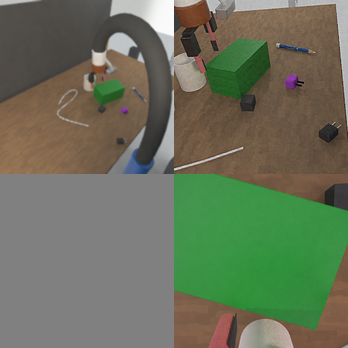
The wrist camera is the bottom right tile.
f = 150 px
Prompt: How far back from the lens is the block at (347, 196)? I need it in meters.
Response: It's roughly 0.16 m from the lens.

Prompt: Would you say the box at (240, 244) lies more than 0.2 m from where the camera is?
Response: nope

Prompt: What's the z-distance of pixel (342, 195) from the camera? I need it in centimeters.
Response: Approximately 16 cm.

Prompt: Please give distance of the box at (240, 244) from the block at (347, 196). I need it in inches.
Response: They're about 5 in apart.

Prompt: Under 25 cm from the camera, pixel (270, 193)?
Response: yep

